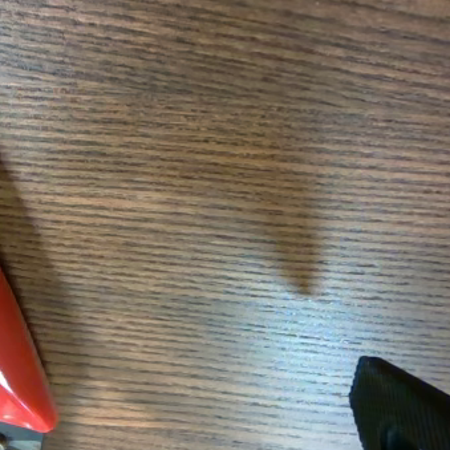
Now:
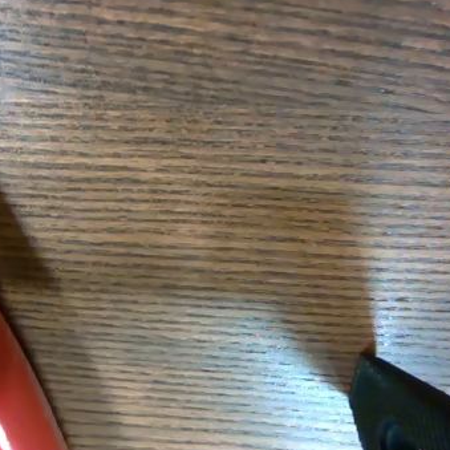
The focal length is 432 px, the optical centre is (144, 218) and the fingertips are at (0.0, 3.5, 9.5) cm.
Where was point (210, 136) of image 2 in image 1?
[163, 119]
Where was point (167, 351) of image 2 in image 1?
[128, 301]
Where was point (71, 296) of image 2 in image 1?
[48, 250]
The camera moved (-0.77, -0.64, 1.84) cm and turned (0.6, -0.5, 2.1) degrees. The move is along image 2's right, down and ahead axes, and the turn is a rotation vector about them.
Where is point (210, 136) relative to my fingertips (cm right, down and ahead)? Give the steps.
In image 1: (163, 119)
Lens distortion: small
With the camera's turn undone = (163, 119) rotated by (-0.6, 0.5, -2.1) degrees = (163, 123)
Disparity in x = 163 − 210 = -47 px
Pixels from centre = 163 − 144 = 19 px
Depth = (focal length × move right − pixels from centre × move ahead) / disparity = (432 × (-0.77) − 19 × 1.84) / (-47) = (-332.64 − 34.96) / (-47) = -367.6 / (-47) = 7.8 cm
Right of the camera = (x − centre x) × depth / focal length = (210 − 144) × 7.8 / 432 = 1.2 cm
Down from the camera = (y − centre y) × depth / focal length = (136 − 218) × 7.8 / 432 = -1.5 cm
From the fingertips = (right, down, depth) − fingertips = (1.2, -1.5, 7.8) − (0.0, 3.5, 9.5) = (1.2, -5.0, -1.7) cm
Between the fingers? no
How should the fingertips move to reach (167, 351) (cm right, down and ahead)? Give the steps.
In image 1: (128, 301)
Lens distortion: small
With the camera's turn undone = (128, 301) rotated by (-0.6, 0.5, -2.1) degrees = (135, 306)
Disparity in y = 306 − 351 = -45 px
Pixels from centre = 306 − 218 = 88 px
Depth = (focal length × move down − pixels from centre × move ahead) / disparity = (432 × (-0.64) − 88 × 1.84) / (-45) = (-276.48 − 161.92) / (-45) = -438.4 / (-45) = 9.7 cm
Right of the camera = (x − centre x) × depth / focal length = (167 − 144) × 9.7 / 432 = 0.5 cm
Down from the camera = (y − centre y) × depth / focal length = (351 − 218) × 9.7 / 432 = 3.0 cm
From the fingertips = (right, down, depth) − fingertips = (0.5, 3.0, 9.7) − (0.0, 3.5, 9.5) = (0.5, -0.5, 0.2) cm
Between the fingers? yes
